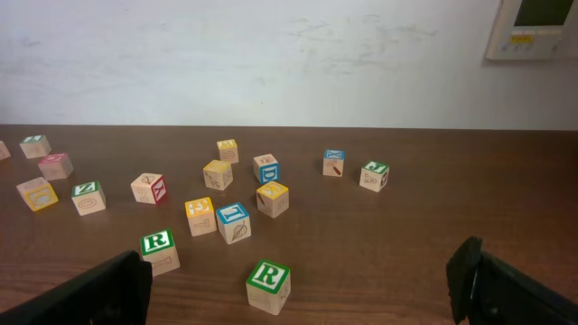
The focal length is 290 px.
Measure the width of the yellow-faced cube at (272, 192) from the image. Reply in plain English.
41 mm, roughly.

